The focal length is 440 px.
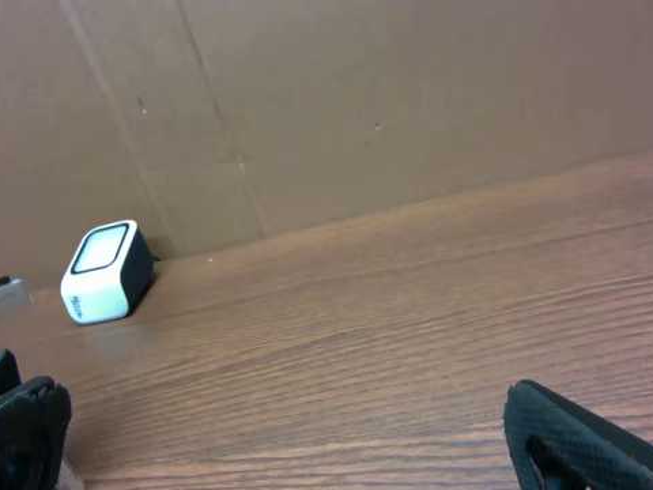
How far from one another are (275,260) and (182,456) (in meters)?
0.289

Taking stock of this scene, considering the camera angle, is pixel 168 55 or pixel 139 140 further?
pixel 139 140

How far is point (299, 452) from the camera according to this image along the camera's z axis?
0.306 meters

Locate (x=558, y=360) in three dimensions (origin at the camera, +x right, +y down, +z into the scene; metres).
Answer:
(0.164, 0.081, 0.323)

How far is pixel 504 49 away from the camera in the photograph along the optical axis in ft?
1.738

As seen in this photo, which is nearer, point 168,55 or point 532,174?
point 168,55

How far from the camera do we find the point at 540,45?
1.728 ft

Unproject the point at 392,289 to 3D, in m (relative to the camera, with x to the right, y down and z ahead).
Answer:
(0.066, 0.045, 0.452)

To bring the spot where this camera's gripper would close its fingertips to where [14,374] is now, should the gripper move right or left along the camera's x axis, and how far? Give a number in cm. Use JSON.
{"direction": "left", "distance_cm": 18.2}

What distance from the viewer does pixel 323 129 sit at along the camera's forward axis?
0.582 metres

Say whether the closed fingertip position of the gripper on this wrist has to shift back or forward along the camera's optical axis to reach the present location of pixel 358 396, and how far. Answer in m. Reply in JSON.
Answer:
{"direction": "forward", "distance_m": 0.244}

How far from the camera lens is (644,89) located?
54.6cm

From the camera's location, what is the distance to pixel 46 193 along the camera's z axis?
25.34 inches

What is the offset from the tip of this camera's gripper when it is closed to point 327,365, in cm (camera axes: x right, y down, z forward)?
(0.7, 6.8, 28.3)

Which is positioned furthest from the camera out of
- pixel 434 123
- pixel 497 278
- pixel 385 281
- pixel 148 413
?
pixel 434 123

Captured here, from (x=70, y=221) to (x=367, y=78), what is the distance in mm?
498

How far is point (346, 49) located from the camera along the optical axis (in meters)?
0.536

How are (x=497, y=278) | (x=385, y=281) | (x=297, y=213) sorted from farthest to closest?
(x=297, y=213) → (x=385, y=281) → (x=497, y=278)

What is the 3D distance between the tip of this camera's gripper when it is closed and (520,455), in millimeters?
47

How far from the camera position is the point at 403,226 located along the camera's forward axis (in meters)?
0.569

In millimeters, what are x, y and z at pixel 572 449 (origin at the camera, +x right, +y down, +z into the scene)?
(41, 34, 77)

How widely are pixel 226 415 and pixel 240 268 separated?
256 millimetres

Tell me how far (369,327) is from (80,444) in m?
0.272

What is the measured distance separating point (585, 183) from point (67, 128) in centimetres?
68.2

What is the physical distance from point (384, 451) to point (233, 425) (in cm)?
12.3

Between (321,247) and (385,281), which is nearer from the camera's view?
(385,281)

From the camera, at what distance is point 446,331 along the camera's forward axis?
0.377m
